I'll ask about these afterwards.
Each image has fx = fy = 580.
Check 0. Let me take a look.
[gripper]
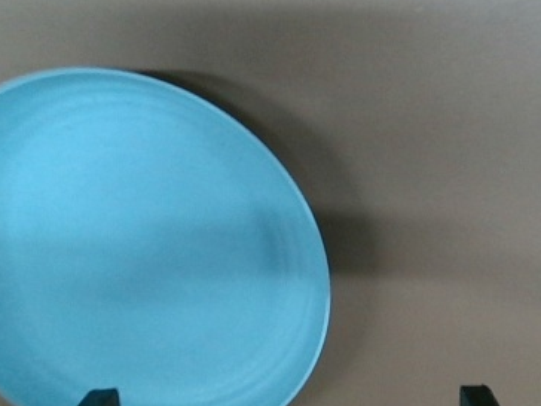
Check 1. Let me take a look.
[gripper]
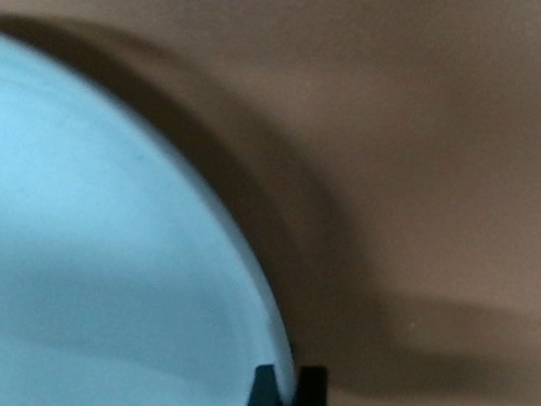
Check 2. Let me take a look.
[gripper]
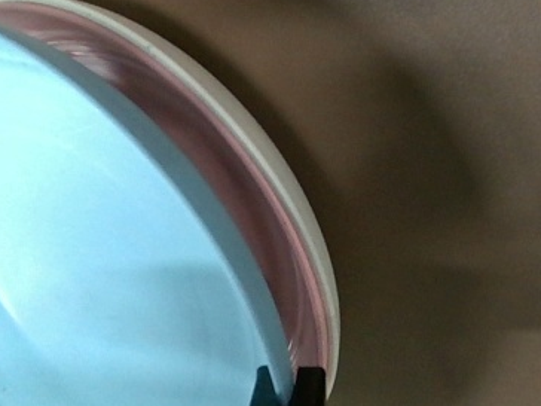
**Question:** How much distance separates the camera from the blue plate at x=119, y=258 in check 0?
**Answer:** 29.6 centimetres

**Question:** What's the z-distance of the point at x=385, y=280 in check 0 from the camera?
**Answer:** 27.3 centimetres

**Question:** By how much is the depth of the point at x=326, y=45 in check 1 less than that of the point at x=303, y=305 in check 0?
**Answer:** 15.6 centimetres

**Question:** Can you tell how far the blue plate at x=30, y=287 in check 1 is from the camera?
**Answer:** 18.3 centimetres

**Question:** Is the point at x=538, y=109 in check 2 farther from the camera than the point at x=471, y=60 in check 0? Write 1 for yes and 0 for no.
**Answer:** 0

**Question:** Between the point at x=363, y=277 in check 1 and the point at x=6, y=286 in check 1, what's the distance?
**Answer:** 11.2 centimetres

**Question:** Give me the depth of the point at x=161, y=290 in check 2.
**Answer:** 19.2 centimetres

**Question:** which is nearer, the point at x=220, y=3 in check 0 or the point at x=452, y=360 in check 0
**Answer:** the point at x=220, y=3 in check 0

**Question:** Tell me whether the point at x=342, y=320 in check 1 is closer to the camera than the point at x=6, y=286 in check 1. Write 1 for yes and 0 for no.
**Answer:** 1

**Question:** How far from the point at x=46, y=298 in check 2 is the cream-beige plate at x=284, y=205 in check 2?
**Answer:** 11.4 centimetres

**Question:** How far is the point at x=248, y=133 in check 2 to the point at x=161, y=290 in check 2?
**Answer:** 6.5 centimetres

